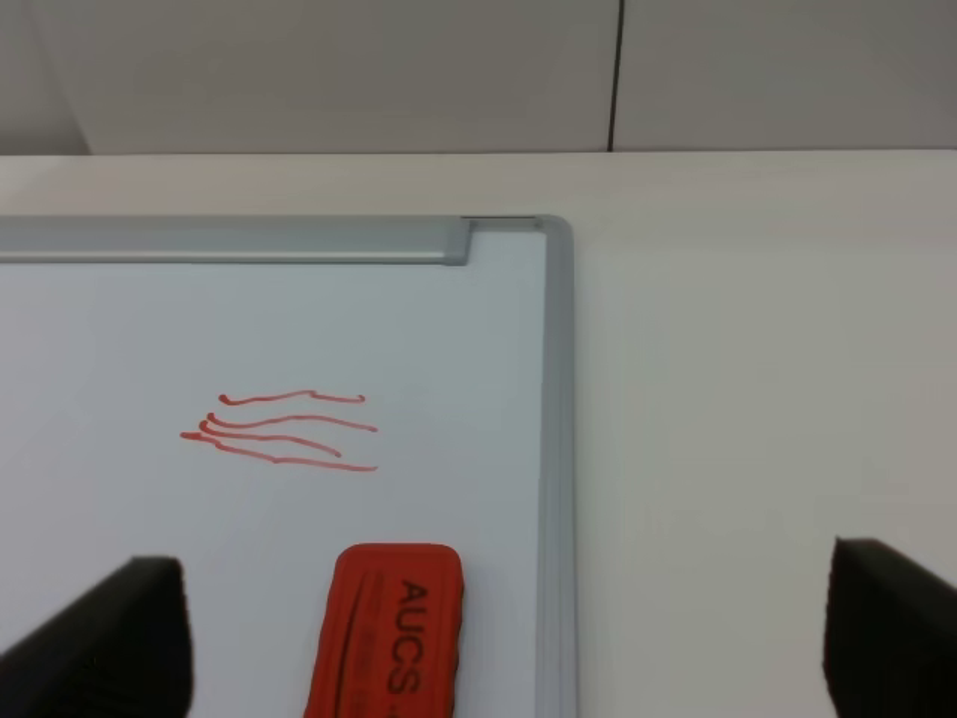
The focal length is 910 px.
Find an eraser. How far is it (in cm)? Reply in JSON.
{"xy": [386, 636], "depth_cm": 38.5}
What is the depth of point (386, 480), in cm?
47.6
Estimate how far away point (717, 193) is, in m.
0.66
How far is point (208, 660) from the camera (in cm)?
41.1
